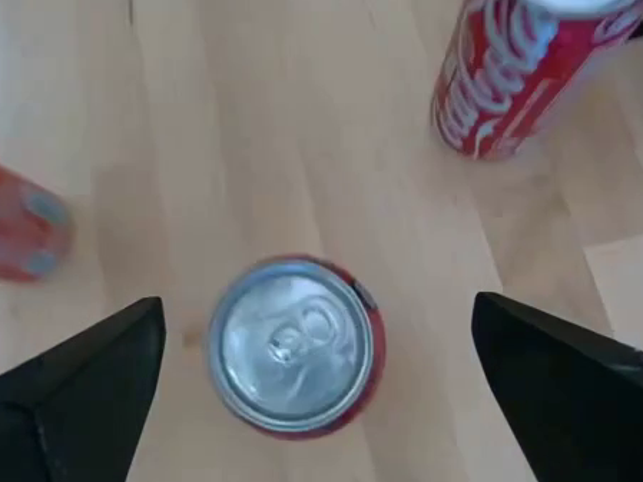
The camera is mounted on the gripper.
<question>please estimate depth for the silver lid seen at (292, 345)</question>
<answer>15.0 centimetres</answer>
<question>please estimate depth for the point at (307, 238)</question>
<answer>28.5 centimetres</answer>
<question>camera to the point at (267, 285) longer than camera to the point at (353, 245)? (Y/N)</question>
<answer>N</answer>
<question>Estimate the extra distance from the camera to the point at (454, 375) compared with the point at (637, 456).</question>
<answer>19.3 centimetres</answer>
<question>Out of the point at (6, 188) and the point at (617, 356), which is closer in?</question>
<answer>The point at (617, 356)</answer>
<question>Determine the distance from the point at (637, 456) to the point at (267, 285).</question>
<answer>10.8 centimetres</answer>
